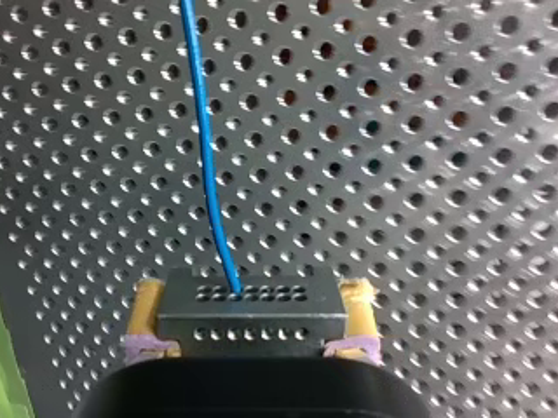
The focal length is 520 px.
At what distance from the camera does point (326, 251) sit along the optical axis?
301mm

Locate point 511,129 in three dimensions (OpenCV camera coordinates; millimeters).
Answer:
(109, -37, 256)

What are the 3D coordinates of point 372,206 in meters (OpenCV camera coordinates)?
(0.050, -0.001, 0.285)

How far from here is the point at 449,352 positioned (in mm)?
308

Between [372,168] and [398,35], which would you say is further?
[372,168]

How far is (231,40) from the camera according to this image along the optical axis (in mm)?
263

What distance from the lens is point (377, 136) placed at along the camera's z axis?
26.8cm

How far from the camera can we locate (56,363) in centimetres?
37.3

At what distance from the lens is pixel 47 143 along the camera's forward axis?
30.3cm

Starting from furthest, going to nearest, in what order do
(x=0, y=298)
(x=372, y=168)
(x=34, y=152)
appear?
(x=0, y=298) → (x=34, y=152) → (x=372, y=168)

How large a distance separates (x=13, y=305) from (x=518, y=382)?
12.90 inches

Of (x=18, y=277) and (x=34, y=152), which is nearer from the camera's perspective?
(x=34, y=152)

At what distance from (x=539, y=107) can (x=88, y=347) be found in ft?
1.023

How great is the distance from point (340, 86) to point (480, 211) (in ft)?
0.315

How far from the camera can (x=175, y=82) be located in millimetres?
276

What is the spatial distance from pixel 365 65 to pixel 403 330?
151 millimetres

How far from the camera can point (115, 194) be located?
308 mm
